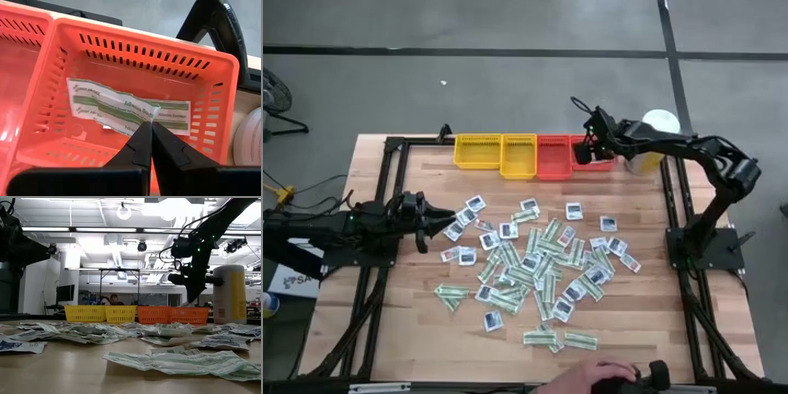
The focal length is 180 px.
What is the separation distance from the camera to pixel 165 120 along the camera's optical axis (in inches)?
7.06

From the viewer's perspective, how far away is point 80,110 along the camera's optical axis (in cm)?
17.0

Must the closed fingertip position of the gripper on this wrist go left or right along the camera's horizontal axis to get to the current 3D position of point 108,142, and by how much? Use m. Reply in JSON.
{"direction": "left", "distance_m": 0.037}

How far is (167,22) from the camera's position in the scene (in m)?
1.020

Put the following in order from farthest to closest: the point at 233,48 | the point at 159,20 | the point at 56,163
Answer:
1. the point at 159,20
2. the point at 233,48
3. the point at 56,163

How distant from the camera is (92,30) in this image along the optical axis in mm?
144

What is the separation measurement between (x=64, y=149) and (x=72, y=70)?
0.077 metres

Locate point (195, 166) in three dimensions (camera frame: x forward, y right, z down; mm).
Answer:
(55, 21, 22)

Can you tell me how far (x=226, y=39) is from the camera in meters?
0.160

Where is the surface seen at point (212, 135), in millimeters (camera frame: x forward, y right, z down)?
(140, 67, 31)

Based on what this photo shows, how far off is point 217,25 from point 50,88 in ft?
0.538

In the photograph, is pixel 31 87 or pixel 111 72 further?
pixel 111 72

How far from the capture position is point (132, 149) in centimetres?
7.0

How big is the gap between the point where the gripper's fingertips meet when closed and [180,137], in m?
0.086

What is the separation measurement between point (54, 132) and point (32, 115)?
0.041 metres

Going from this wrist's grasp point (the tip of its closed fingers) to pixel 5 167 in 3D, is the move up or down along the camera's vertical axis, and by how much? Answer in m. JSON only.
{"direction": "down", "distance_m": 0.030}

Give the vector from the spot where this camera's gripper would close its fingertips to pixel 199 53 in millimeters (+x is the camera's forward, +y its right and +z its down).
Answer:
(31, 41, -55)

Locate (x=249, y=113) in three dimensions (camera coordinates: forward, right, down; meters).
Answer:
(0.187, 0.130, 0.017)

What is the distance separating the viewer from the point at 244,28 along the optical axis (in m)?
1.062

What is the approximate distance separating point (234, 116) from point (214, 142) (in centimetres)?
7.3

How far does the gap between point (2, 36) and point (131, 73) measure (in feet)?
0.457

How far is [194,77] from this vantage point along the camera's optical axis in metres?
0.179

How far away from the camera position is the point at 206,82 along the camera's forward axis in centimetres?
16.7

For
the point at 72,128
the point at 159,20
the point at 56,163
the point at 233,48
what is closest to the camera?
the point at 56,163

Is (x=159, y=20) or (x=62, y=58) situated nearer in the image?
(x=62, y=58)

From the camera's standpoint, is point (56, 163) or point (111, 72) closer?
point (56, 163)

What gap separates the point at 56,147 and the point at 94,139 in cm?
3.9
